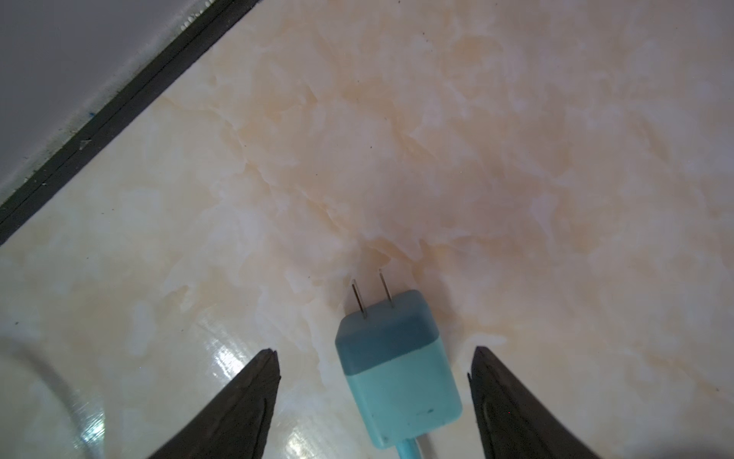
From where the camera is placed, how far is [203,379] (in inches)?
5.11

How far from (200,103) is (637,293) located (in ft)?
0.778

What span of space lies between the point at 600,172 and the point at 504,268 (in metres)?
0.065

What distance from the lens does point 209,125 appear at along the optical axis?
13.1 cm

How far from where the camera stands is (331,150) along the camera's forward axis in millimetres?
130

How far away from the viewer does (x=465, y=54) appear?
129 mm

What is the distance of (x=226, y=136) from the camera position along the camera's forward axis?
131 mm

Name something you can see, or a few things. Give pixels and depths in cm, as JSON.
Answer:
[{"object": "teal plug", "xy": [397, 369], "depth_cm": 10.6}]

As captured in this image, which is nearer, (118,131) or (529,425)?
(529,425)

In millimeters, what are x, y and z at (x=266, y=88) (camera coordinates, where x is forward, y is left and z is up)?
(131, 53, 62)

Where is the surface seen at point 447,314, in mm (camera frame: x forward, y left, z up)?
(128, -38, -45)

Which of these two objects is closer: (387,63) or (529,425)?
(529,425)

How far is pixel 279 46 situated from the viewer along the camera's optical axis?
13.1 centimetres

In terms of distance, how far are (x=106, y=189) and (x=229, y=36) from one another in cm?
9.7

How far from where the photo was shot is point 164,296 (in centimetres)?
13.1

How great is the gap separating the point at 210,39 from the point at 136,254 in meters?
0.110

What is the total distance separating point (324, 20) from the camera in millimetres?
130
